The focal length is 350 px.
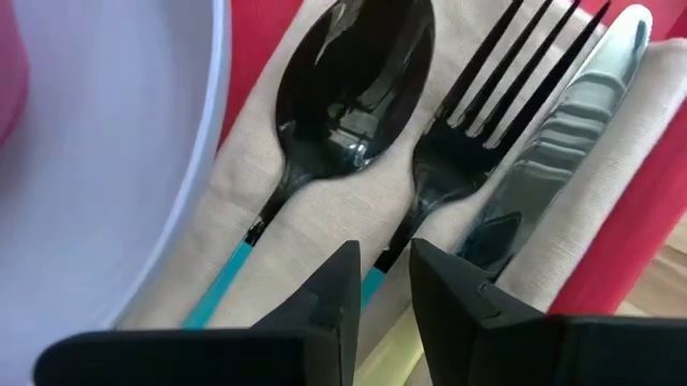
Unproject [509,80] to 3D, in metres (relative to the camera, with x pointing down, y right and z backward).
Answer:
(-0.036, 0.050, -0.108)

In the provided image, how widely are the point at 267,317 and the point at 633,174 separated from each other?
0.104 metres

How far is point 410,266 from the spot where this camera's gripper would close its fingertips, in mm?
11

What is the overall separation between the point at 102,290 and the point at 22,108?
0.259 ft

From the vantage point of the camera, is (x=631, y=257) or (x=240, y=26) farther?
(x=240, y=26)

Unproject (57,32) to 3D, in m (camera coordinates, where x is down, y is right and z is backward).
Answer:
(-0.067, -0.122, -0.143)

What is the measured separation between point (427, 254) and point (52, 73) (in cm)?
16.7

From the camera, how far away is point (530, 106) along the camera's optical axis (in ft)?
0.349

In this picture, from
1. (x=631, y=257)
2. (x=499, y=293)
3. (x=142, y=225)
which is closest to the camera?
(x=499, y=293)

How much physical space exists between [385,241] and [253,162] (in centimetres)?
5.3

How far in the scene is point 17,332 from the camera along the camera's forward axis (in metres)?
0.131

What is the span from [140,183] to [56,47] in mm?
70

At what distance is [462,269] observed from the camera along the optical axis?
0.081 m

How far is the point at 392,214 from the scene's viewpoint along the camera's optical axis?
0.380 ft

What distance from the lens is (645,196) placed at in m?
0.096

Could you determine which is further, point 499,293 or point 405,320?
point 405,320

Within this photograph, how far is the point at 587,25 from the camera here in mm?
104

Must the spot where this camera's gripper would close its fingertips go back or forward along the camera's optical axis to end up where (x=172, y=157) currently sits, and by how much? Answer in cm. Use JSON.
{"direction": "forward", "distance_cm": 2.2}

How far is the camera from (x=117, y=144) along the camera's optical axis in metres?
0.137

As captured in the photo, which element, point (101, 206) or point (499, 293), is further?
point (101, 206)

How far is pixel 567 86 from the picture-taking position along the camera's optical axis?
0.105m

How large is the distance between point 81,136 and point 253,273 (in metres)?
0.092

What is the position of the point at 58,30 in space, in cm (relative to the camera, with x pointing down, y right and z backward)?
(-6.8, -12.1, -14.3)

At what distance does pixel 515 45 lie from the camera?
0.353 feet

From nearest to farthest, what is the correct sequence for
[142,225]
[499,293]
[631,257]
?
[499,293]
[631,257]
[142,225]

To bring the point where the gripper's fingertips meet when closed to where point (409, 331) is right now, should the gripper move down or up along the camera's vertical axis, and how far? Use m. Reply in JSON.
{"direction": "down", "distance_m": 0.025}

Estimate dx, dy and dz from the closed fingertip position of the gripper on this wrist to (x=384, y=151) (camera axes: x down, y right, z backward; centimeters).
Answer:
(-3.3, 0.1, -0.6)
